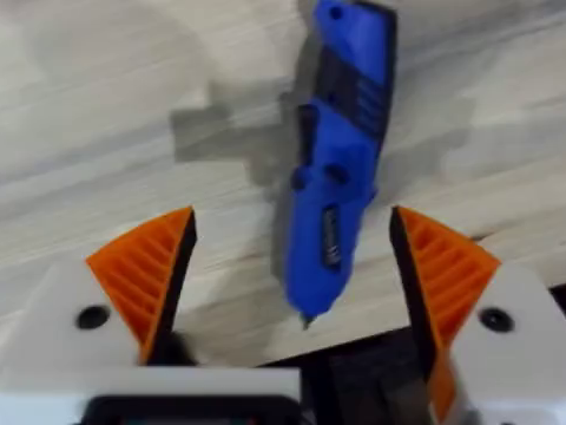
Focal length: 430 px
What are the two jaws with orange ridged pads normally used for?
They are used to grip and pick up objects.
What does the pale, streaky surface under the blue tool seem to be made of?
Wood or wood-look material
Which is farther out, the point at (247,206) or the stubby bright-blue screwdriver at (335,154)? Answer in a sentence.
Of the point at (247,206) and the stubby bright-blue screwdriver at (335,154), the one with the larger depth is the point at (247,206).
How far away from the viewer does the point at (557,53) sit? Answer in a sentence.
Relative to the camera, the point at (557,53) sits at a depth of 27.1 cm.
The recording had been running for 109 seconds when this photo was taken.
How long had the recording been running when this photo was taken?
109 seconds
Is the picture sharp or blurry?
Blurry
